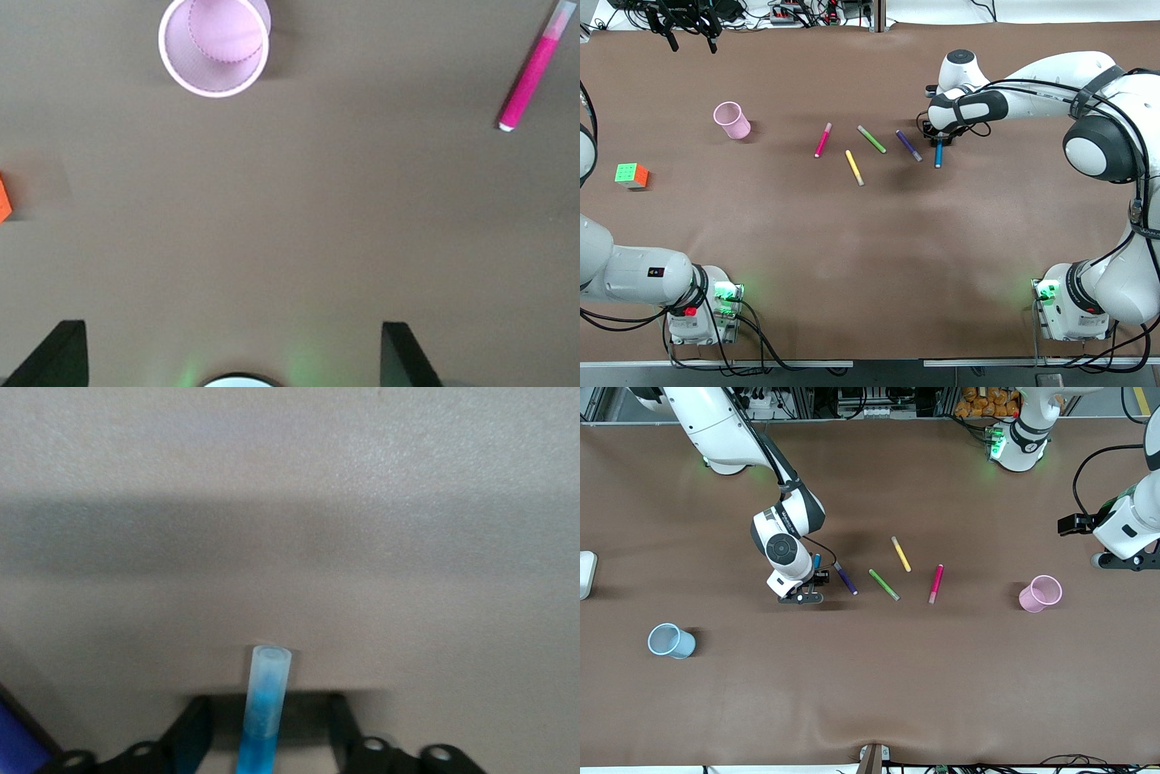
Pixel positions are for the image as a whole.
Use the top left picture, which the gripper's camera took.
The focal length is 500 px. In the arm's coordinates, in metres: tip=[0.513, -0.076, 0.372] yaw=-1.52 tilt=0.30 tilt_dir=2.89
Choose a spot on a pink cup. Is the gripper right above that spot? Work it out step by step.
Pink cup: at (214, 41)
Going straight down, the gripper lands at: (287, 88)
Offset right in the image ≈ -0.071 m
Offset up in the image ≈ 0.050 m
Image right, in the arm's axes = (cos(yaw), sin(yaw)) = (cos(-1.52), sin(-1.52)) = (0.051, -0.999)
Image up, in the arm's axes = (-sin(yaw), cos(yaw)) = (0.999, 0.051)
Move = offset right × image right + offset up × image up = -0.071 × (0.051, -0.999) + 0.050 × (0.999, 0.051) = (0.046, 0.073) m
Goal = tip + move = (0.513, -0.076) + (0.046, 0.073) = (0.559, -0.003) m
Length of the move = √(0.046² + 0.073²) = 0.086 m
Lined up (within 0.02 m)? 0.086 ≥ 0.02, so no
